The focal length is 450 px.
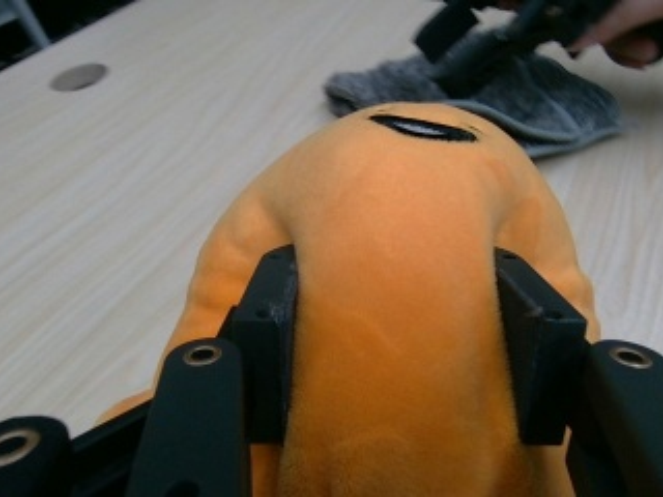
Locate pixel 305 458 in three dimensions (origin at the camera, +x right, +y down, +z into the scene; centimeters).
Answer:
(-0.5, 3.7, 7.9)

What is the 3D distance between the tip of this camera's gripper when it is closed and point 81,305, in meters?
0.19

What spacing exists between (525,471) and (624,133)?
278 millimetres

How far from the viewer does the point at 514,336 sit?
79 mm

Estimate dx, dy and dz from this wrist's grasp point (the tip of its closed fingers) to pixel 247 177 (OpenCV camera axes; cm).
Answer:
(-6.7, -5.3, 17.6)

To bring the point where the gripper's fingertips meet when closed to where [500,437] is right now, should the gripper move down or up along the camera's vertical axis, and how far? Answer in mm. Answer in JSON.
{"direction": "down", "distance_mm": 26}

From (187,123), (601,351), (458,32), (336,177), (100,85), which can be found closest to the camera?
(601,351)

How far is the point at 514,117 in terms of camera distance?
27.3 cm

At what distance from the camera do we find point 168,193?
11.30 inches

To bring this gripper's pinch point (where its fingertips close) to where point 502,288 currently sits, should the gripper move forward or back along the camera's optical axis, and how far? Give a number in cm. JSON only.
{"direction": "back", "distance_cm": 2.8}

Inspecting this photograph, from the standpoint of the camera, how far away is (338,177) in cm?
9.5

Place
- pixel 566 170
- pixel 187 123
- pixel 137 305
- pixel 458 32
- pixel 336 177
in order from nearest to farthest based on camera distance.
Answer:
pixel 336 177 < pixel 137 305 < pixel 566 170 < pixel 458 32 < pixel 187 123

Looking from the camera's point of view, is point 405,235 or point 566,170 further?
point 566,170

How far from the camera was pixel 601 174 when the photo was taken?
10.17 inches

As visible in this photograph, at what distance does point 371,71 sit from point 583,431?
0.30 metres

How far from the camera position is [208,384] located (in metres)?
0.06

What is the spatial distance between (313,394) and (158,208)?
22.9cm

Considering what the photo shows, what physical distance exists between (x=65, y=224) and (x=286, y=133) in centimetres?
15.1

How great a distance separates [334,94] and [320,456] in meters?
0.28

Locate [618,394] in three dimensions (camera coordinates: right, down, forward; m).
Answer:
(0.038, 0.020, 0.058)

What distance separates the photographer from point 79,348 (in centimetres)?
21.9

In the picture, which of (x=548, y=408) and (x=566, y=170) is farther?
(x=566, y=170)

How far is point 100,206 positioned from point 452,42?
0.25m

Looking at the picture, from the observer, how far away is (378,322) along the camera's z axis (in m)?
0.08

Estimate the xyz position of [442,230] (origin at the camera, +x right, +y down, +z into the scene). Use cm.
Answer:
(2.1, -0.3, 8.6)

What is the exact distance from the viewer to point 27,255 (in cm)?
26.4

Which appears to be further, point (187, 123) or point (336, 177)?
point (187, 123)
